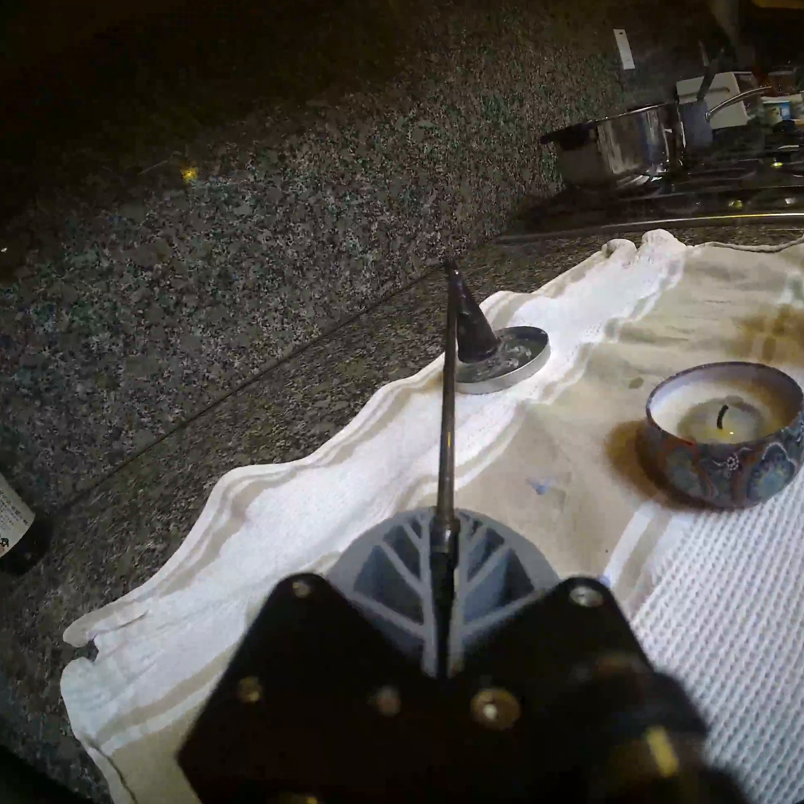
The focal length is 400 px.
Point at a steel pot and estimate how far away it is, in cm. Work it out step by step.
Pixel: (624, 150)
Edges: (558, 167), (674, 137)
Size in the image = sqrt((674 - 558)^2 + (167 - 137)^2) = 120 px
True size: about 17.6 cm
Distance from the camera = focal length * true size / size in the image = 400 * 17.6 / 120 = 58.7 cm
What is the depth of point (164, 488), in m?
0.34
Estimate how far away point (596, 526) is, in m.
0.16
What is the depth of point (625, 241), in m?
0.41
